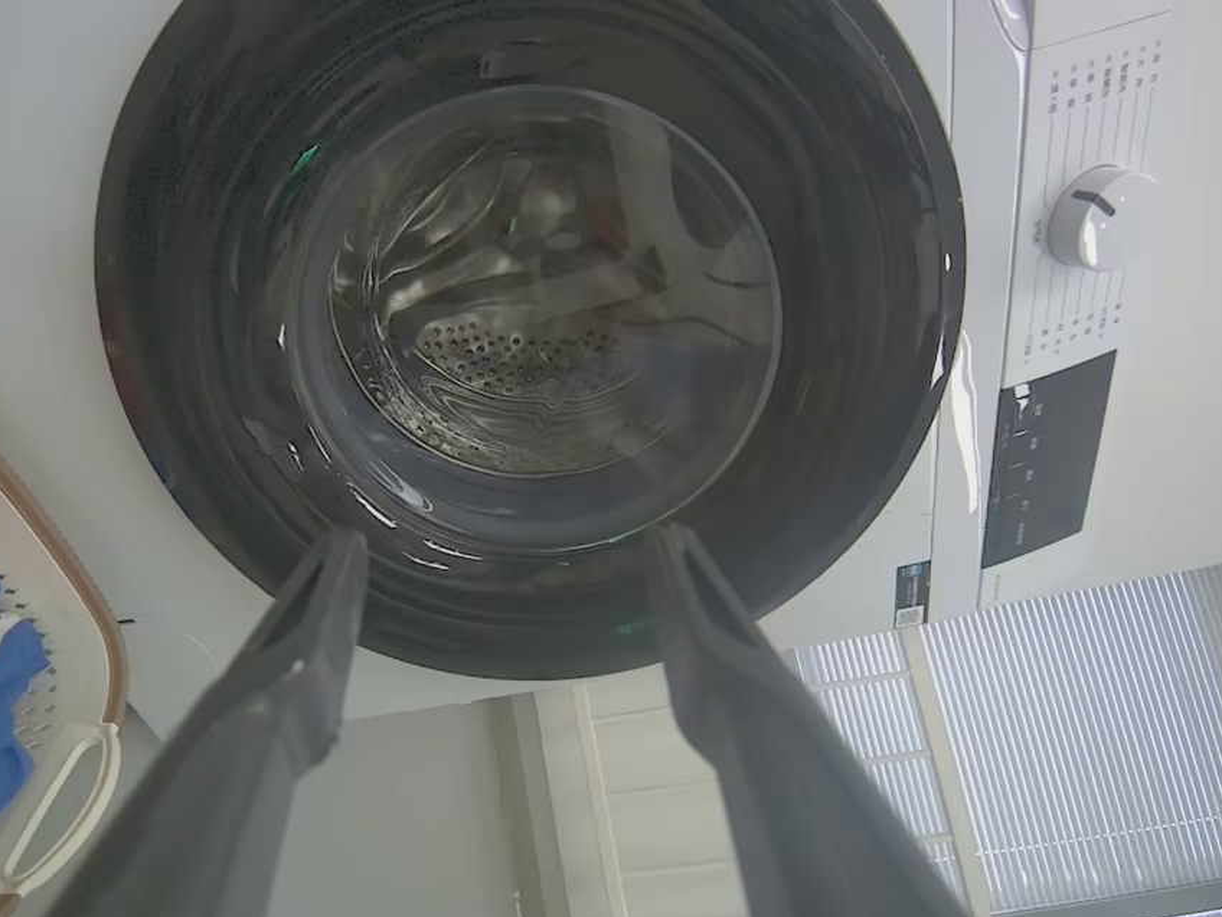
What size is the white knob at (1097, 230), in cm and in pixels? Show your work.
Real span ≈ 5.6 cm
Endpoints: (1088, 268), (1115, 167)
Apparent span = √((1115 − 1088)² + (268 − 167)²) = 105 px
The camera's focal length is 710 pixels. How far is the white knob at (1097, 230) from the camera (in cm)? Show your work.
Distance from the camera = focal length × real span / apparent span = 710 × 5.6 / 105 = 37.9 cm
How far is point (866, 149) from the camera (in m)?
0.351
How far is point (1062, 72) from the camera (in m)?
0.364
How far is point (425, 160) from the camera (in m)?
0.409
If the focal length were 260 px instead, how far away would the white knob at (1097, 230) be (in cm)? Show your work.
Distance from the camera = focal length × real span / apparent span = 260 × 5.6 / 105 = 13.9 cm
